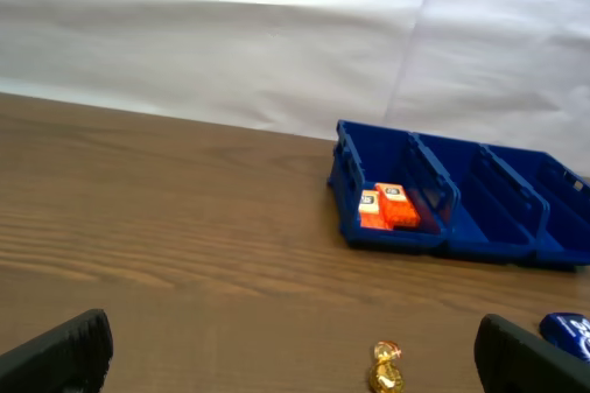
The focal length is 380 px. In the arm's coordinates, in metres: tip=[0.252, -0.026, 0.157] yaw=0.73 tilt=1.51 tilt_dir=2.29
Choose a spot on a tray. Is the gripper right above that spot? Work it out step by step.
Tray: pixel (505, 213)
Spot straight below the gripper: below the image
Offset right in the image ≈ 0.254 m
Offset up in the image ≈ 0.304 m
Image right, in the arm's axes = (cos(yaw), sin(yaw)) = (cos(0.73), sin(0.73)) = (0.745, 0.667)
Image up, in the arm's axes = (-sin(yaw), cos(yaw)) = (-0.667, 0.745)
Move = offset right · image right + offset up · image up = 0.254 · (0.745, 0.667) + 0.304 · (-0.667, 0.745) = (-0.014, 0.396) m
Goal = tip + move = (0.252, -0.026) + (-0.014, 0.396) = (0.238, 0.370) m
Distance to move = √((-0.014)² + 0.396²) = 0.396 m
Lined up (within 0.02 m)? 0.396 ≥ 0.02, so no
